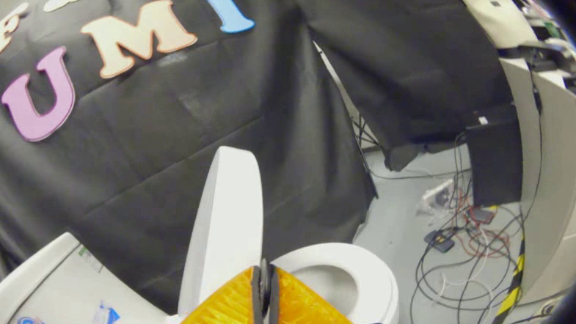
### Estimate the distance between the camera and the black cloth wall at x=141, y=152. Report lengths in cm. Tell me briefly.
Maybe 59.5 cm.

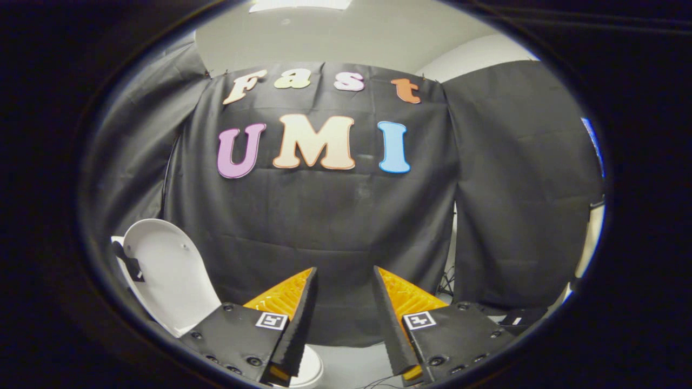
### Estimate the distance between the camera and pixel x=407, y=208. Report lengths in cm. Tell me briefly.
Maybe 75.2 cm.

